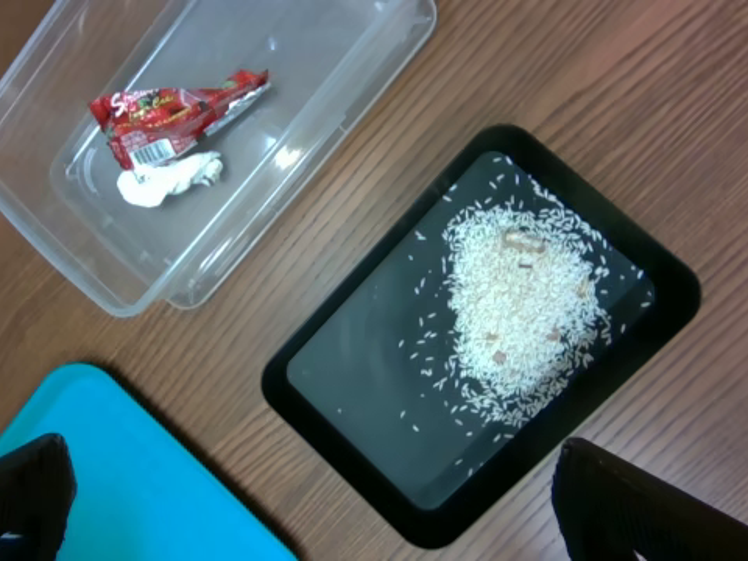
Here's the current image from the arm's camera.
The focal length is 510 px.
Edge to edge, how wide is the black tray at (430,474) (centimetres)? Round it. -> 20 centimetres
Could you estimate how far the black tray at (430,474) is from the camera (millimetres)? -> 406 millimetres
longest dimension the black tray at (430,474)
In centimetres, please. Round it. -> 29 centimetres
